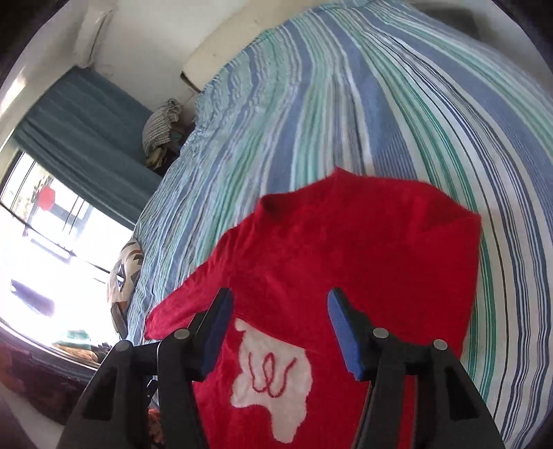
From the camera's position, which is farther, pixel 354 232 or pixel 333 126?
pixel 333 126

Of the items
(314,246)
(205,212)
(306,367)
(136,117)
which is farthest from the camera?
(136,117)

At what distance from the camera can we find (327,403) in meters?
0.156

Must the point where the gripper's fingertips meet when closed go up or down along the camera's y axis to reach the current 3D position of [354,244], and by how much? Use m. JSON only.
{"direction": "up", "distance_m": 0.029}

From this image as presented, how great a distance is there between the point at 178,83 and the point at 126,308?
78.36 inches

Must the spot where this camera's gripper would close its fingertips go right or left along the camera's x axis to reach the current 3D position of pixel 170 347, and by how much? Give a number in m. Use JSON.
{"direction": "left", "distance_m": 0.042}

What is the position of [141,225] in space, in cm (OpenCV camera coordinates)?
(-77.2, -6.8, 100.6)

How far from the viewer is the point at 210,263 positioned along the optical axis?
38.2cm

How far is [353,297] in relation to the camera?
7.47 inches

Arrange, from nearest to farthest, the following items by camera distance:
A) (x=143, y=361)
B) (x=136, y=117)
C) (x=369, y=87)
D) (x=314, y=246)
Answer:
(x=143, y=361), (x=314, y=246), (x=369, y=87), (x=136, y=117)

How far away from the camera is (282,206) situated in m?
0.310

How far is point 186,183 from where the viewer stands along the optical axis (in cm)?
77.0

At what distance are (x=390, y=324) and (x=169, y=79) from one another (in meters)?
2.358

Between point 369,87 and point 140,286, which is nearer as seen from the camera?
point 369,87

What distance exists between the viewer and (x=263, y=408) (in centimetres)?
19.1

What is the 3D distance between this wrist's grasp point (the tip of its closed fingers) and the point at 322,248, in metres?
0.123

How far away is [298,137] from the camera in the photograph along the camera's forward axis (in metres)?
0.377

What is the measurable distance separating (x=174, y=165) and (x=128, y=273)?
2.594 ft

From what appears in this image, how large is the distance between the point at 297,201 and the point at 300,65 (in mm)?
774

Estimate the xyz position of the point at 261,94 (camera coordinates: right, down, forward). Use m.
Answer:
(-0.077, -0.612, 0.758)

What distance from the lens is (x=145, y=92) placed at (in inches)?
61.41

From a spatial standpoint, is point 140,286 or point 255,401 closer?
point 255,401

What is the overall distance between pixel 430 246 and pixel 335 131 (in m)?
0.245

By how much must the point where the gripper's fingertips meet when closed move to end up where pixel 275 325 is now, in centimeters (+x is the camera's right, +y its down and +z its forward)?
(-0.6, 6.6, 10.5)

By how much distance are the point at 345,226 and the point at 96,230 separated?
2.310m

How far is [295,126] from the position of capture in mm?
406

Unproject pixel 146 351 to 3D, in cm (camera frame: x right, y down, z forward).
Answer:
(-5.5, 4.7, 6.6)
